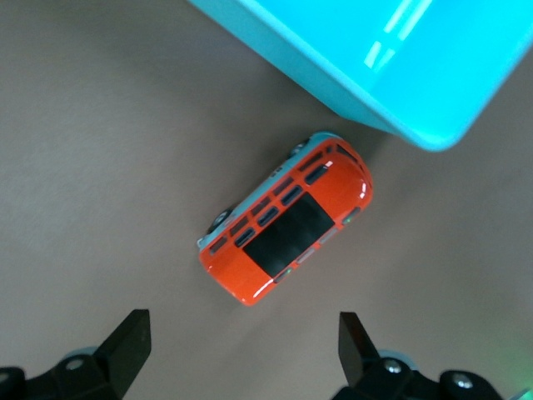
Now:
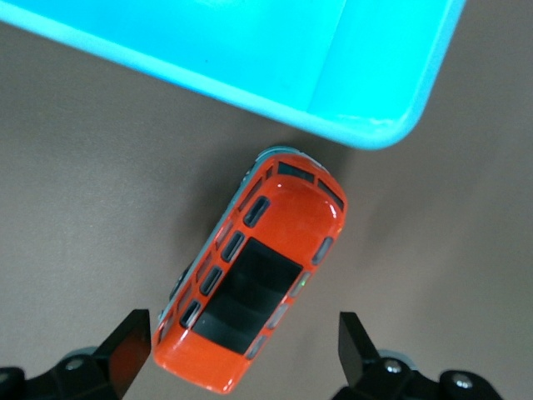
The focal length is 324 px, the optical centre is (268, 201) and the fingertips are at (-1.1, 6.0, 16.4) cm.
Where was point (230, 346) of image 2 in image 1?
[266, 269]
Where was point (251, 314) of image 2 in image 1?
[290, 248]
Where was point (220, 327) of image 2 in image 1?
[264, 253]
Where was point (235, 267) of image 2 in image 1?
[289, 211]
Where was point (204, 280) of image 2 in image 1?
[262, 215]
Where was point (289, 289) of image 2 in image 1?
[319, 238]
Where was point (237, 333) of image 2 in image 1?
[275, 261]
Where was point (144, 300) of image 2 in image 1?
[185, 226]
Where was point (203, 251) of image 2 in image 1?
[258, 194]
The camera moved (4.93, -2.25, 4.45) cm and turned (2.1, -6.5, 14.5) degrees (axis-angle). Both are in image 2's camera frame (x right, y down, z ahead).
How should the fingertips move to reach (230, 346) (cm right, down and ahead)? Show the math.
Match in image 1: (266, 269)
Lens distortion: small
Corrected for the turn = (266, 269) rotated by (-2.1, 6.5, -14.5) degrees = (322, 276)
Disparity in x = 322 − 230 = 92 px
Pixels from centre = 322 − 268 = 54 px
Depth = (focal length × move right − pixels from centre × move ahead) / disparity = (324 × 4.93 − 54 × 4.45) / 92 = (1597.32 − 240.3) / 92 = 1357.02 / 92 = 14.8 cm
Right of the camera = (x − centre x) × depth / focal length = (230 − 268) × 14.8 / 324 = -1.7 cm
Down from the camera = (y − centre y) × depth / focal length = (346 − 201) × 14.8 / 324 = 6.6 cm
From the fingertips = (right, down, depth) − fingertips = (-1.7, 6.6, 14.8) − (-1.1, 6.0, 16.4) = (-0.6, 0.6, -1.6) cm
Between the fingers? yes
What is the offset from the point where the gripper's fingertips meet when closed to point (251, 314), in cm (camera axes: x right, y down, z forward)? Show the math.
Match in image 1: (290, 248)
Lens distortion: small
Corrected for the turn = (290, 248) rotated by (-2.1, 6.5, -14.5) degrees = (340, 249)
Disparity in x = 340 − 251 = 89 px
Pixels from centre = 340 − 268 = 72 px
Depth = (focal length × move right − pixels from centre × move ahead) / disparity = (324 × 4.93 − 72 × 4.45) / 89 = (1597.32 − 320.4) / 89 = 1276.92 / 89 = 14.3 cm
Right of the camera = (x − centre x) × depth / focal length = (251 − 268) × 14.3 / 324 = -0.8 cm
Down from the camera = (y − centre y) × depth / focal length = (314 − 201) × 14.3 / 324 = 5.0 cm
From the fingertips = (right, down, depth) − fingertips = (-0.8, 5.0, 14.3) − (-1.1, 6.0, 16.4) = (0.3, -1.0, -2.1) cm
Between the fingers? maybe
